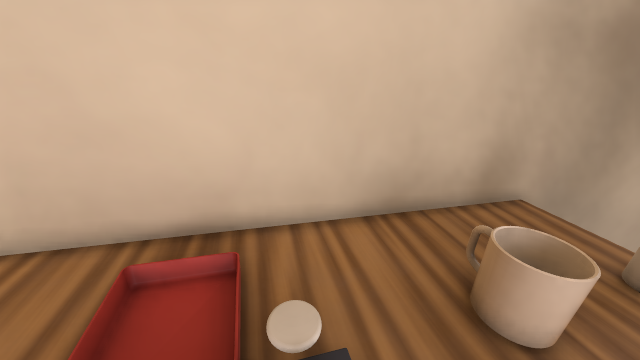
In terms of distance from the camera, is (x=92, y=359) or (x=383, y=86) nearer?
(x=92, y=359)

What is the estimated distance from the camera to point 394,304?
0.33m

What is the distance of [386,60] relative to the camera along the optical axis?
0.41 metres

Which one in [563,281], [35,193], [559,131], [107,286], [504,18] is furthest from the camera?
[559,131]

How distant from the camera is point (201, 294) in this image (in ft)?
1.06

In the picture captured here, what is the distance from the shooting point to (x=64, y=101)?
0.32 meters

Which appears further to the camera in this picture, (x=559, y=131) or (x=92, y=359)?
(x=559, y=131)

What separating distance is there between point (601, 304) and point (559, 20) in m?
0.49

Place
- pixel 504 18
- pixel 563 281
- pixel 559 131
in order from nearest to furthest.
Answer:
1. pixel 563 281
2. pixel 504 18
3. pixel 559 131

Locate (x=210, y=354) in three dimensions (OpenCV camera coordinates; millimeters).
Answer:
(-111, 178, 257)

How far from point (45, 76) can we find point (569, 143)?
99.5 cm

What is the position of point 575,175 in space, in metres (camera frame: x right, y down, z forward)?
(0.681, -0.012, 0.673)

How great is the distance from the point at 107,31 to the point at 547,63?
0.74m

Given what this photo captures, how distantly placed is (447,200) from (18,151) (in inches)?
28.95

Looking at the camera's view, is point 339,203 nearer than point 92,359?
No

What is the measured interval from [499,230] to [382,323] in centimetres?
18.8

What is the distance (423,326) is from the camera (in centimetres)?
30.2

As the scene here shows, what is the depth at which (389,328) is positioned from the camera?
0.30 m

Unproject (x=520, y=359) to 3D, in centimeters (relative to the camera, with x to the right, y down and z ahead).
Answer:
(21.6, 19.3, 27.2)

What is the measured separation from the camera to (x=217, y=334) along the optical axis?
0.28 meters

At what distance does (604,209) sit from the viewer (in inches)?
30.66

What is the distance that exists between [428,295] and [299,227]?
0.24 m

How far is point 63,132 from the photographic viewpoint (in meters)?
0.34
